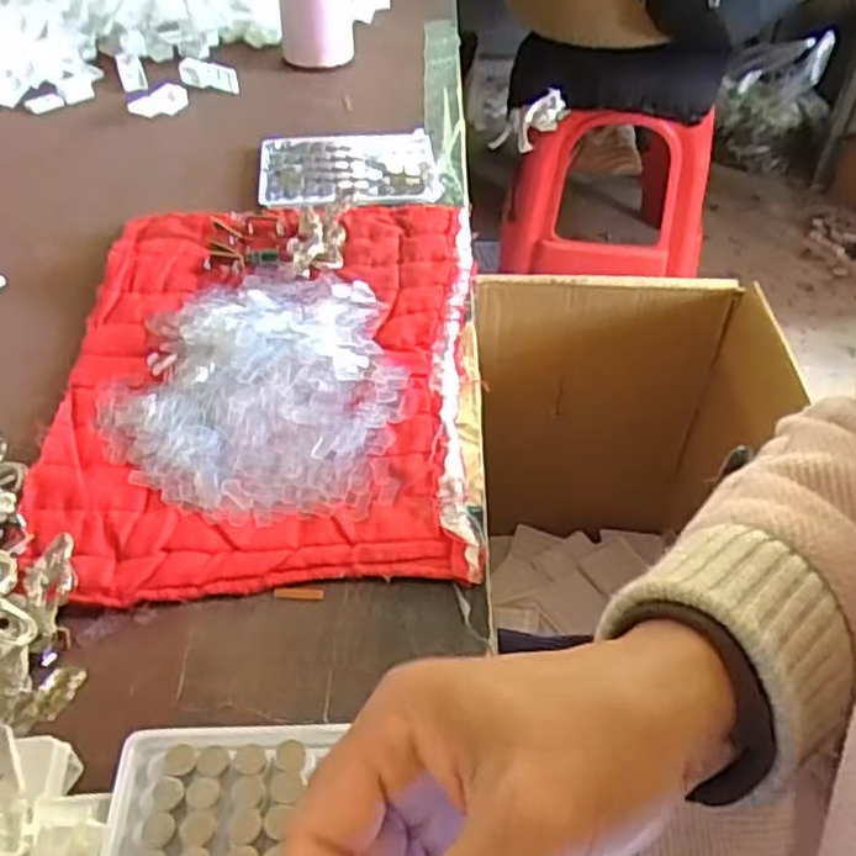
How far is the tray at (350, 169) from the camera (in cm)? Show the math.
Edges: (258, 175), (437, 168)
Physical span ~ 13.5 cm
Span in the image = sqrt((437 - 258)**2 + (175 - 168)**2) = 179 px
Focal length ~ 830 px
Distance from the camera = focal length * physical span / span in the image = 830 * 13.5 / 179 = 62.6 cm
